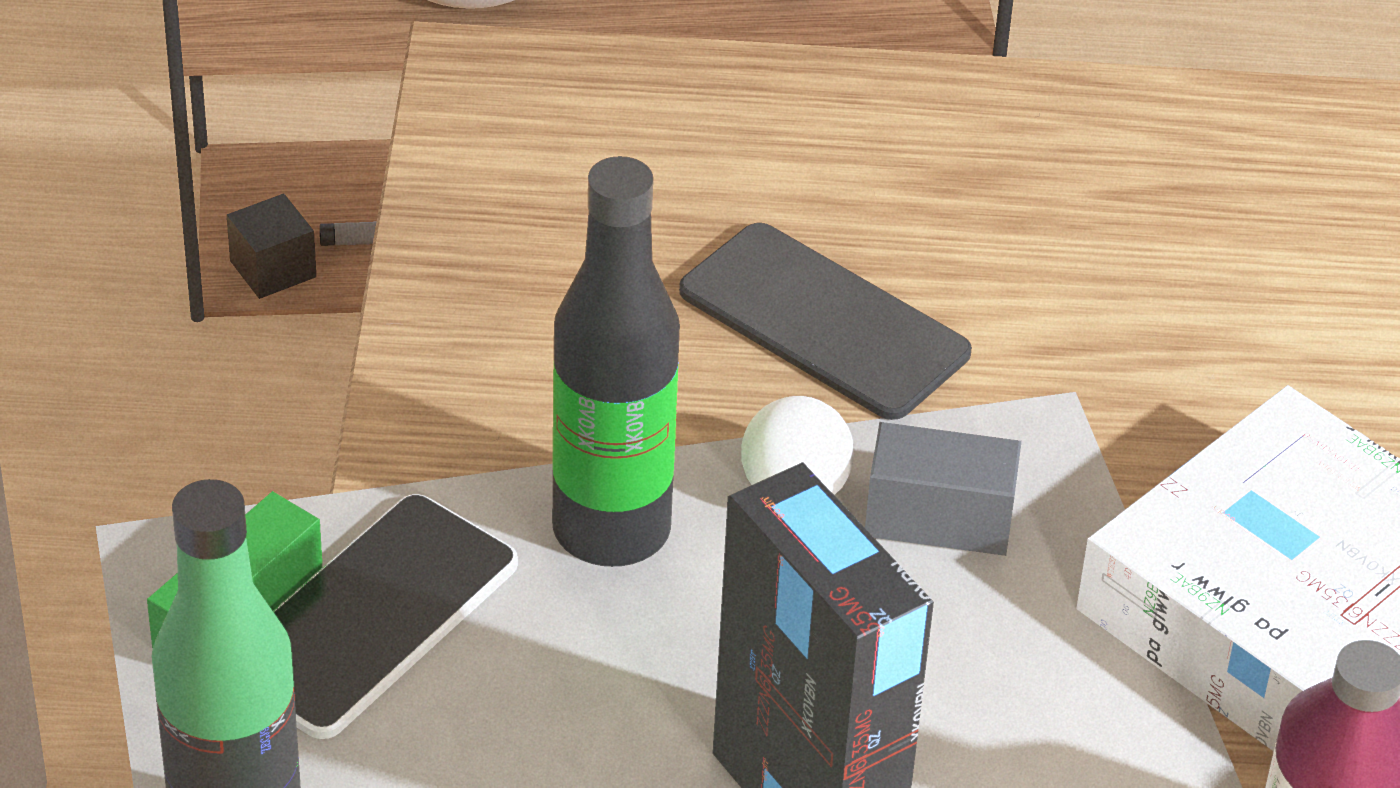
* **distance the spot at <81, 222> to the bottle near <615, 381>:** 144 cm
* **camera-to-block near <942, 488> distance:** 177 cm
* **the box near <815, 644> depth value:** 156 cm
